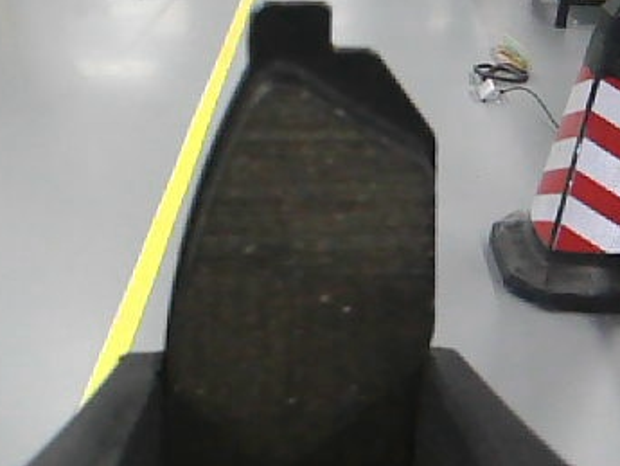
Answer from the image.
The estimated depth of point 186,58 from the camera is 3.30 meters.
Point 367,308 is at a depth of 0.12 meters.
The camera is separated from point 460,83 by 3.15 meters.
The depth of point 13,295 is 1.95 meters.
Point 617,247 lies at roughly 1.98 meters from the camera.
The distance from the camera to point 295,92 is 0.12 meters.
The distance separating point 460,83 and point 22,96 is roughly 1.51 meters.
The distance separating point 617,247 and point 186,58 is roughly 1.87 meters.
